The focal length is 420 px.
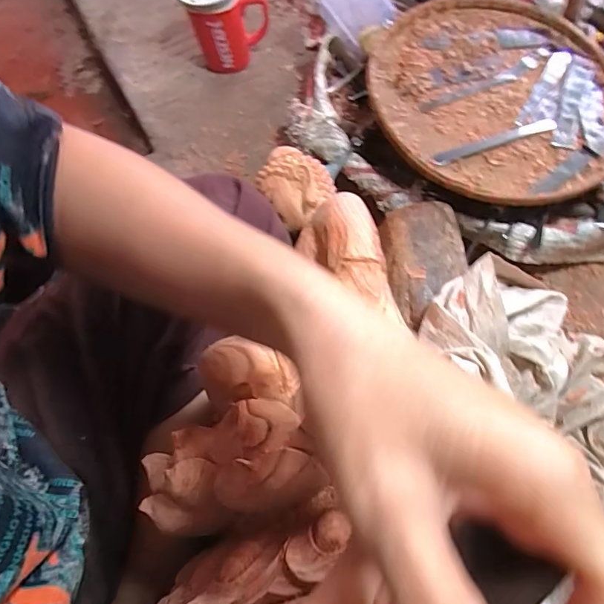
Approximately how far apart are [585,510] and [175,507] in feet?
0.689

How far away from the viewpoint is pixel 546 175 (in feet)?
1.431

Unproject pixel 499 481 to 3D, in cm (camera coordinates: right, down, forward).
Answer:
(4.6, 4.2, 9.0)

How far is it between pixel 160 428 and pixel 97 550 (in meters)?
0.112

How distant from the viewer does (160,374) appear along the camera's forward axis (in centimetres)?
31.8

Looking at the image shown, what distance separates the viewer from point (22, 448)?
12.02 inches

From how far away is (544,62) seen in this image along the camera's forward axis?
1.680 ft

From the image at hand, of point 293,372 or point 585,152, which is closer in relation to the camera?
point 293,372

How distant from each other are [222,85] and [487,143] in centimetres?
43.4

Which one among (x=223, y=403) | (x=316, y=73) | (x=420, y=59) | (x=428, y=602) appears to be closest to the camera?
(x=428, y=602)

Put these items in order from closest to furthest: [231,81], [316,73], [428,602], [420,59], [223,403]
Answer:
[428,602] → [223,403] → [420,59] → [316,73] → [231,81]

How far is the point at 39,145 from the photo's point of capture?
8.75 inches

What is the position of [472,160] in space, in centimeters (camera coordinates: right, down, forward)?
(18.3, -14.7, 44.5)

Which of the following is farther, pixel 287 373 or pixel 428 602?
pixel 287 373

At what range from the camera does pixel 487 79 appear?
0.496 m

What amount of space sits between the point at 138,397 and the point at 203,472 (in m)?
0.133

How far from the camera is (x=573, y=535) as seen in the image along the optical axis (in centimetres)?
8.4

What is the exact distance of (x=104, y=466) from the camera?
0.346 m

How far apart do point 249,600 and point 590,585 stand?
14.9 centimetres

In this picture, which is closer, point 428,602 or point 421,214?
point 428,602

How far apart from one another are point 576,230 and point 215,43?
21.58 inches

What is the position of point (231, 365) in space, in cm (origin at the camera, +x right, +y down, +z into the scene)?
(-3.7, 3.6, 23.2)

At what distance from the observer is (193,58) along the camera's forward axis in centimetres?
73.6
